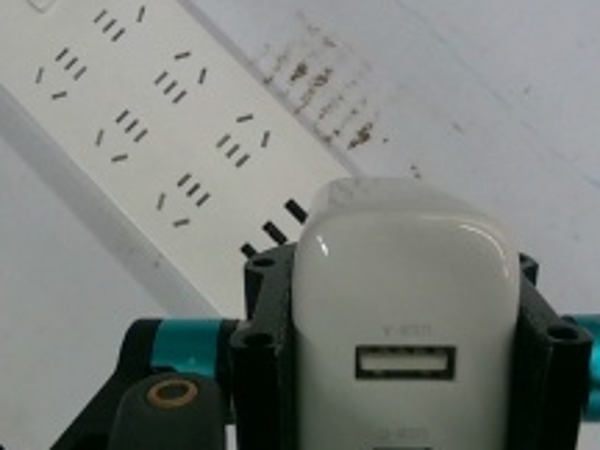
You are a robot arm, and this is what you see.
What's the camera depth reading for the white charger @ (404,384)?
Approximately 3.3 inches.
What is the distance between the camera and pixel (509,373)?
Approximately 3.4 inches.
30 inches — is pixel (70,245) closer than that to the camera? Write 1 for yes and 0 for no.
1
